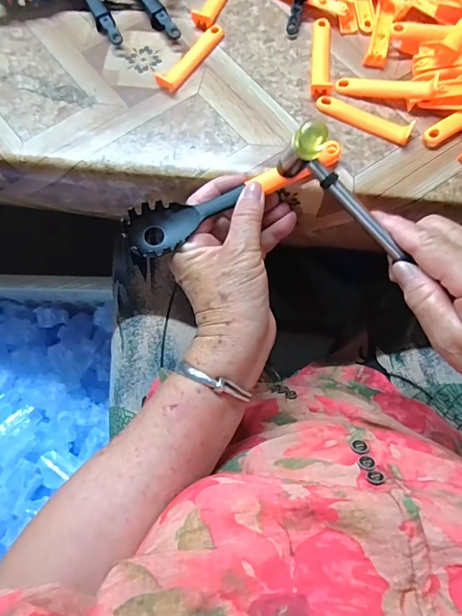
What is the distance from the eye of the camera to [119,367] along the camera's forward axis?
0.46 meters

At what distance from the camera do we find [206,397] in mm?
273

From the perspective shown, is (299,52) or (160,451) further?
(299,52)

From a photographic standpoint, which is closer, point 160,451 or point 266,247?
point 160,451

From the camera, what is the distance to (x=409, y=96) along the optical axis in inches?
13.03

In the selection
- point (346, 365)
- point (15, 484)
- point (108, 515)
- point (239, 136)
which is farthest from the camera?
point (15, 484)

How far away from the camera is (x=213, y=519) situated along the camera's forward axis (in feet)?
0.72

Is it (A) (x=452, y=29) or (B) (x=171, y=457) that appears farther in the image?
(A) (x=452, y=29)

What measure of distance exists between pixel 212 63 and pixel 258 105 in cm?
5.6

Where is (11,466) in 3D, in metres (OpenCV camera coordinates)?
(-0.278, 0.200, 0.541)

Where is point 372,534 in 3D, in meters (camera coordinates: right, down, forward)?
(0.067, 0.107, 0.202)

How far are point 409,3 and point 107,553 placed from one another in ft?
1.52

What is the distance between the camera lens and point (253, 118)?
33.9 centimetres

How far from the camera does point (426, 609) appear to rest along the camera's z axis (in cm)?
18.8

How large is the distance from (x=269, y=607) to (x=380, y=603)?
5.1 centimetres

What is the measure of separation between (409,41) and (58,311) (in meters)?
0.56

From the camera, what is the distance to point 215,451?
28.7cm

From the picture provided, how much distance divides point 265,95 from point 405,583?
33.7cm

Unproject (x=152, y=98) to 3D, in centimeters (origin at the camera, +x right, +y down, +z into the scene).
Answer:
(-6.4, -16.9, 34.5)

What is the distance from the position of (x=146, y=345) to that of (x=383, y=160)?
28.5 cm

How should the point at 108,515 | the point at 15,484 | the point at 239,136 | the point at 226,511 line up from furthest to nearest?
the point at 15,484
the point at 239,136
the point at 108,515
the point at 226,511

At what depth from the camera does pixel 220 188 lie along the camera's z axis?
0.32 metres

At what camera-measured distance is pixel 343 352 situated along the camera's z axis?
1.643 feet
